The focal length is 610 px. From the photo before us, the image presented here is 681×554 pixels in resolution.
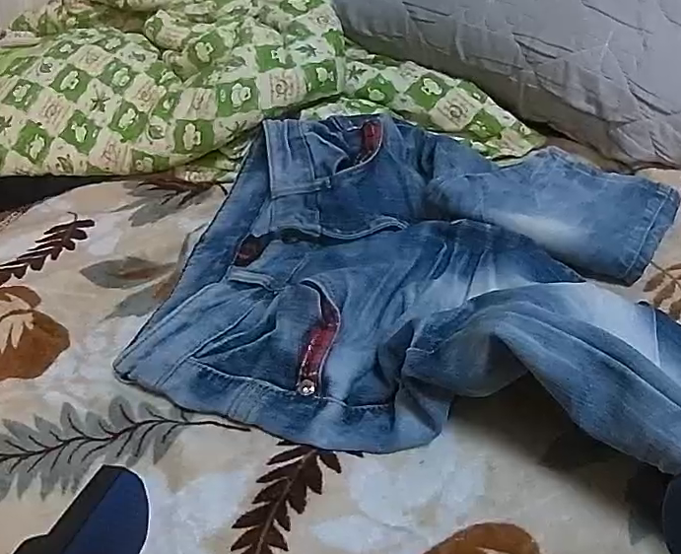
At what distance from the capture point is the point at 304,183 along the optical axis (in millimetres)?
561

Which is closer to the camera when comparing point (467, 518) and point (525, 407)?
point (467, 518)

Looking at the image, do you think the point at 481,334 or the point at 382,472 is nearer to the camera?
the point at 481,334

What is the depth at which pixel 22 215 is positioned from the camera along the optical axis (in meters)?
0.612

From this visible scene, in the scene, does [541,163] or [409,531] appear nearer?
[409,531]

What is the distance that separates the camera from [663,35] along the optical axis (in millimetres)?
570

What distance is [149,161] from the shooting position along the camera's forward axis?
0.617 metres

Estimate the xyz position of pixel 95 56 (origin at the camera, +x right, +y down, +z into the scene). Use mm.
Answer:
(-289, -255, 630)

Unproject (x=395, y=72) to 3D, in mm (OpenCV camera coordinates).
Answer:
(61, -239, 678)

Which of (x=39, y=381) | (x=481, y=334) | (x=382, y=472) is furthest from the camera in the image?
(x=39, y=381)

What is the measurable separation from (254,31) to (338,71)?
0.345 ft

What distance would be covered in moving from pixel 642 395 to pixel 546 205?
0.291 metres

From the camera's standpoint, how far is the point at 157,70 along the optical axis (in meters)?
0.645

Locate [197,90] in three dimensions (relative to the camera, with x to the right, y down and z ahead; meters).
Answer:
(-0.154, -0.197, 0.610)

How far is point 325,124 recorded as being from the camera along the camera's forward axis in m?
0.614

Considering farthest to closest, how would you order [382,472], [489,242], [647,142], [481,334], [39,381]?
[647,142]
[489,242]
[39,381]
[382,472]
[481,334]

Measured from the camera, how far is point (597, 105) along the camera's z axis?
1.937 feet

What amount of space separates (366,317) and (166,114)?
364 mm

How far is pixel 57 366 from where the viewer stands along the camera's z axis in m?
0.393

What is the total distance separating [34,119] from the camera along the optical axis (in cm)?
59.9

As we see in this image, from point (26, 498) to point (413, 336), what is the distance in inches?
9.90

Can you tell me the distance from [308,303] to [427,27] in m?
0.422

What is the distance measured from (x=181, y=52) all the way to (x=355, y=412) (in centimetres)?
51.4
